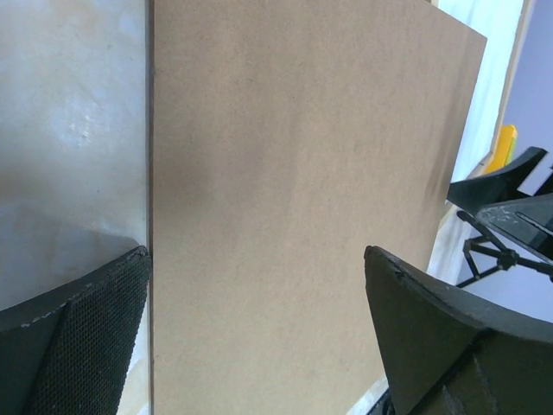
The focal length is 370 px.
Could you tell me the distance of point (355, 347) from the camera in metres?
0.38

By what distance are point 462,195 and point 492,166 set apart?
292 millimetres

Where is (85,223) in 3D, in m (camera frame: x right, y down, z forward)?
(-0.067, 0.006, 0.126)

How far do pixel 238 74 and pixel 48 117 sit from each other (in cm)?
7.9

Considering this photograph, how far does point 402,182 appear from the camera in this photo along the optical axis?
35.7 centimetres

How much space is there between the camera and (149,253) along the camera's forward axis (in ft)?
0.49

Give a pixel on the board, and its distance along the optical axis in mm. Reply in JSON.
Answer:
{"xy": [298, 173], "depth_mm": 216}

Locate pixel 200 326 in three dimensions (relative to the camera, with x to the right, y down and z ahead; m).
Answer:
(-0.038, 0.059, 0.184)

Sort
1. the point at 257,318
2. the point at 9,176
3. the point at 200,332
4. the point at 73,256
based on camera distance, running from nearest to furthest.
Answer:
the point at 9,176 < the point at 73,256 < the point at 200,332 < the point at 257,318

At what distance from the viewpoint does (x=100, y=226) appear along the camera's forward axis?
0.430 feet

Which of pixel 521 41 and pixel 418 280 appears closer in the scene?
pixel 418 280

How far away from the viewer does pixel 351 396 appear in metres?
0.41

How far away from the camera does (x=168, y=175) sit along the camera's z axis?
14.6 cm

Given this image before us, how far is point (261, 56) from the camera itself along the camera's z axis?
16.8cm

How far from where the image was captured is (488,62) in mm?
511

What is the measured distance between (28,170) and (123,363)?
6.8 cm

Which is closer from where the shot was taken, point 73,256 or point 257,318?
point 73,256

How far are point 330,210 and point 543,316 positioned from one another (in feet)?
2.54
